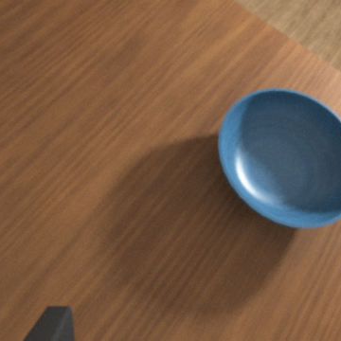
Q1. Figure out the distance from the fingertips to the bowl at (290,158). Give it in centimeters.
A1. 26.3

